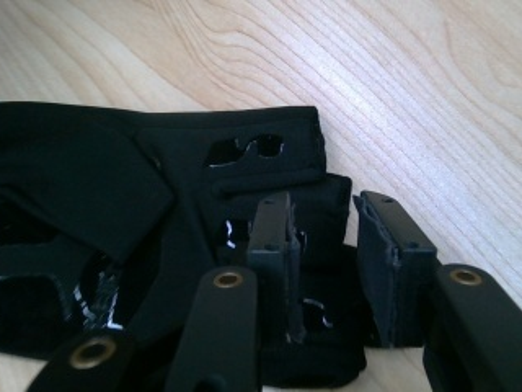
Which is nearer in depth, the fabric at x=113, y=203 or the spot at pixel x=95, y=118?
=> fabric at x=113, y=203
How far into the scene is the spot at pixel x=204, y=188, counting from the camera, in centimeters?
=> 12.2
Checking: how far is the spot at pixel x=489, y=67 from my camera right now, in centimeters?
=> 13.7
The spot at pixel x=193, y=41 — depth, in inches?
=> 6.6
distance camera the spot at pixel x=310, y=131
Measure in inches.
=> 4.8
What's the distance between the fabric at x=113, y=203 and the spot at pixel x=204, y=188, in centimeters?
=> 3.1
